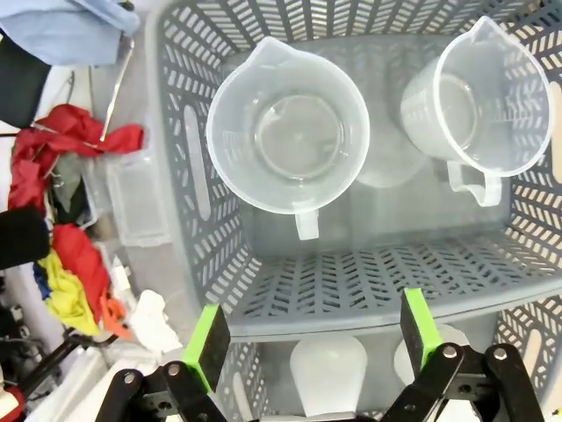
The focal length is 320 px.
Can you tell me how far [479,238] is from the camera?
0.890 ft

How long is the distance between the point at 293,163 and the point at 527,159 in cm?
19.8

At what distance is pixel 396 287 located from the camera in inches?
8.46

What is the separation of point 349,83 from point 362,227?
6.29 inches

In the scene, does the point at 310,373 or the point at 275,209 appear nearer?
the point at 275,209

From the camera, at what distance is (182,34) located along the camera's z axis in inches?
7.44

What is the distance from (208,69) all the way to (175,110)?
0.279 ft

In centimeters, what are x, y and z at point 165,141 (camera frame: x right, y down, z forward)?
(-7.1, -4.5, 17.8)

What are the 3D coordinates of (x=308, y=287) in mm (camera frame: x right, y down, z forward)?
(19, 55, 239)

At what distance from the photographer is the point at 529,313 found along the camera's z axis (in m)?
0.238

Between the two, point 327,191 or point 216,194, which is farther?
point 216,194

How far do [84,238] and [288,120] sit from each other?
122.7cm

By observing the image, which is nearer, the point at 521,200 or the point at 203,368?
the point at 203,368

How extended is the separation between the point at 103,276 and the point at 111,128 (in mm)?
642

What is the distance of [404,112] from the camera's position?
0.254 m

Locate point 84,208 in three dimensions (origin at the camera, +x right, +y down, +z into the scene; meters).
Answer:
(-0.834, -0.030, 1.159)

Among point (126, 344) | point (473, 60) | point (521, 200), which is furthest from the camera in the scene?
point (126, 344)

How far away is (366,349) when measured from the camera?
32.7cm

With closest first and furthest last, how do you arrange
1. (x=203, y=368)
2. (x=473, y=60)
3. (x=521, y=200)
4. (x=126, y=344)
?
(x=203, y=368) → (x=473, y=60) → (x=521, y=200) → (x=126, y=344)

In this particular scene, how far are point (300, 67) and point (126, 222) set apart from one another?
1315mm

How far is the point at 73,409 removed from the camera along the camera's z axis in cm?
105.8

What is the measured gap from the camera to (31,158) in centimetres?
101.7

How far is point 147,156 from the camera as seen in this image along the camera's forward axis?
122.5cm
